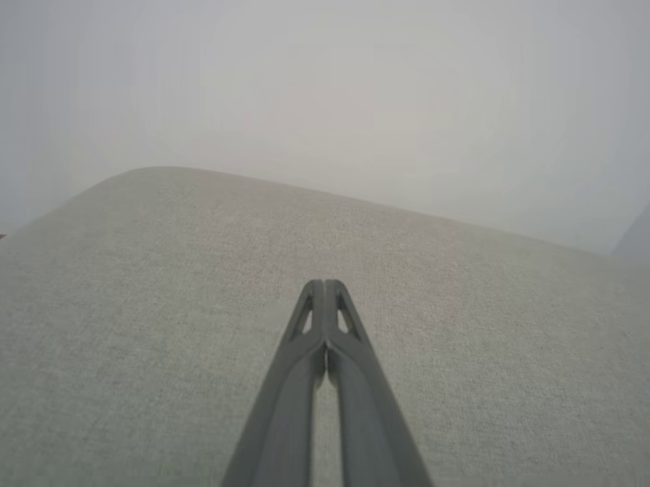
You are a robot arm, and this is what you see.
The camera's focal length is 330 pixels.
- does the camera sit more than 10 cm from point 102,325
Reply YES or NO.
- YES
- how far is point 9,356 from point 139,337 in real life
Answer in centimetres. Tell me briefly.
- ~7.5 cm
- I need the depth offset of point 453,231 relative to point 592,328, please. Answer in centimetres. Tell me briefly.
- It's 9.8 cm farther away.
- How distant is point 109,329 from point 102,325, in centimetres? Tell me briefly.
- I'd say 0.7 cm.
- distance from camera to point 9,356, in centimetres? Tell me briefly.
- 19.9 cm, roughly.
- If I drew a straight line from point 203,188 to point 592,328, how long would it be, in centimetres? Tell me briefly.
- It's about 42.4 cm.
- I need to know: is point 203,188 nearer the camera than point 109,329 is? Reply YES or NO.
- NO
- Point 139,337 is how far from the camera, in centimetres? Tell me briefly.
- Roughly 22.0 cm from the viewpoint.
